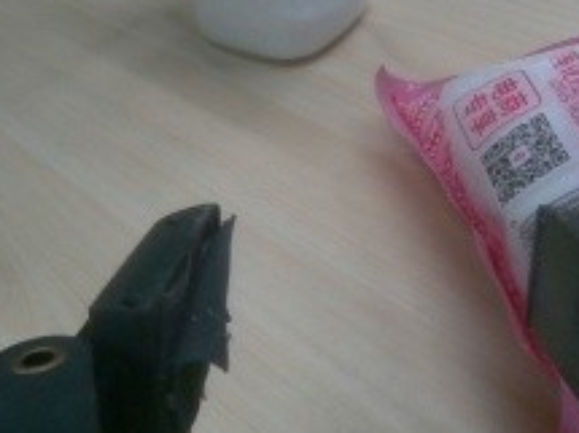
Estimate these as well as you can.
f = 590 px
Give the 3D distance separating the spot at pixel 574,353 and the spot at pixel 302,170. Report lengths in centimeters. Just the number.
14.8

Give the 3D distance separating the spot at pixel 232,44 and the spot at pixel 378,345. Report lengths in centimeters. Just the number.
16.2

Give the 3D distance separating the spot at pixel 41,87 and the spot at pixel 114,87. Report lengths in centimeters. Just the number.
3.7

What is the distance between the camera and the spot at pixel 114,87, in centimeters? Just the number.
27.4

